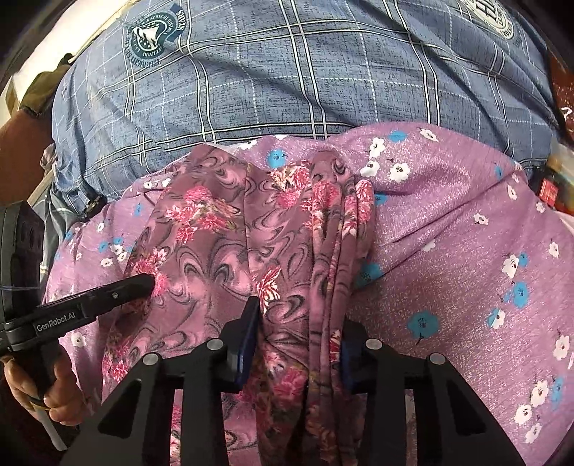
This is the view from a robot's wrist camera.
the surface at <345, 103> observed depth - 225 mm
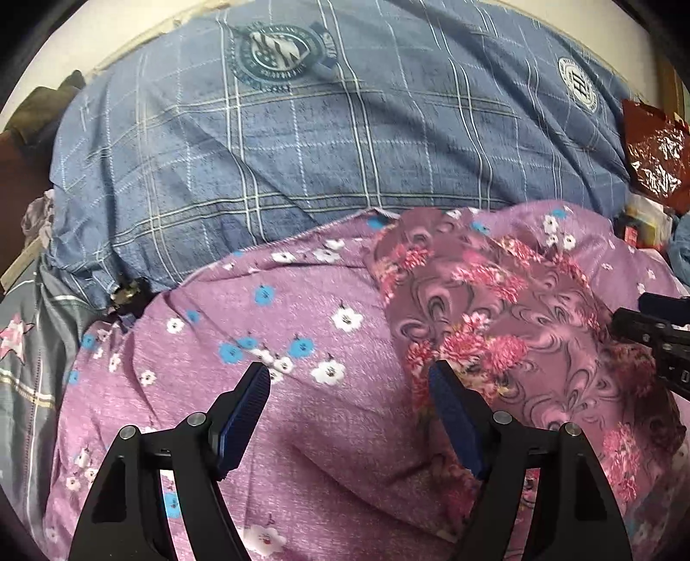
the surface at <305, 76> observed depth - 239 mm
